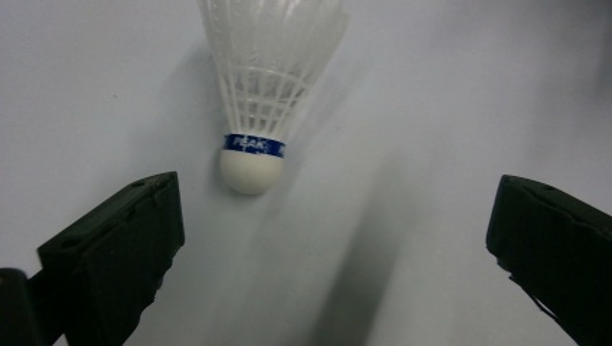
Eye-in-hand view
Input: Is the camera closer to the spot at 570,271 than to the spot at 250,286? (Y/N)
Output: Y.
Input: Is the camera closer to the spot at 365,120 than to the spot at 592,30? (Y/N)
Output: Y.
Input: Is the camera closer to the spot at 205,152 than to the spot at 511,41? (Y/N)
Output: Y.
